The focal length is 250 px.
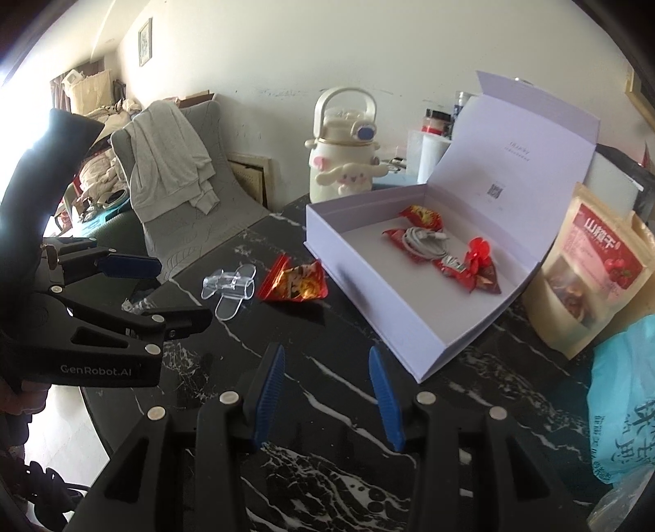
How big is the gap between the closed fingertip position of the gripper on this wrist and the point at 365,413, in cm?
9.2

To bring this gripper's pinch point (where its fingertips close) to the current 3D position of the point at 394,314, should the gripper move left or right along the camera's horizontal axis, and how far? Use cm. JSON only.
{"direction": "right", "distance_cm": 5.7}

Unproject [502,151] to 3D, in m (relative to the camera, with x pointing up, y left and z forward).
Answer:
(0.200, -0.268, 0.273)

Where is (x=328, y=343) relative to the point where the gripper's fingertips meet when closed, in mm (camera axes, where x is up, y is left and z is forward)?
(-19, -1, 101)

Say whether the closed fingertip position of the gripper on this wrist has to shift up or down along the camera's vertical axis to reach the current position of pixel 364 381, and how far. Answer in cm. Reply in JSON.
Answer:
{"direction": "down", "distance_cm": 4.7}

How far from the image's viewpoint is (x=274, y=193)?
3.179ft

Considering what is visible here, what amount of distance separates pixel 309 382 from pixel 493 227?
1.026 ft

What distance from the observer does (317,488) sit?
0.138 m

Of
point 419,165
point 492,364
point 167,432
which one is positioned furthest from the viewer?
point 419,165

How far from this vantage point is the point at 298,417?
0.588 feet

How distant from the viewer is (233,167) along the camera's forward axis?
0.987 metres

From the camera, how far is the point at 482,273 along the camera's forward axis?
0.920 ft

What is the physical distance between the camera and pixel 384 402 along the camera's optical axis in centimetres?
8.6

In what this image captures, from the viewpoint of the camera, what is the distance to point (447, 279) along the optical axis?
289mm

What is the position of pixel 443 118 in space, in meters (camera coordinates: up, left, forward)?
(0.361, -0.257, 0.420)

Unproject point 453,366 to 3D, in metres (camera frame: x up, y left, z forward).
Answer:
(-0.080, -0.123, 0.211)

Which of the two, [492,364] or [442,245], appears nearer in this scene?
[492,364]

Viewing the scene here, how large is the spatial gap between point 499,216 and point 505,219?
1.0 cm

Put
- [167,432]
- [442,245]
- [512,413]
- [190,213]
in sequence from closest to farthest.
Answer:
1. [167,432]
2. [512,413]
3. [442,245]
4. [190,213]

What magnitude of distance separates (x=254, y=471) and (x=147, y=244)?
2.714ft

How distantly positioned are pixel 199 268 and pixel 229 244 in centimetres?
5.8

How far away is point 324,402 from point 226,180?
36.42 inches

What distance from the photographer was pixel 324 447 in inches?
6.38

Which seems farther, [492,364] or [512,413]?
[492,364]

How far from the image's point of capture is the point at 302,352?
0.222 m

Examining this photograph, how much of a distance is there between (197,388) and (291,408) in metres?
0.086

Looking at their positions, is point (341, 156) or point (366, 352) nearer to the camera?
point (366, 352)
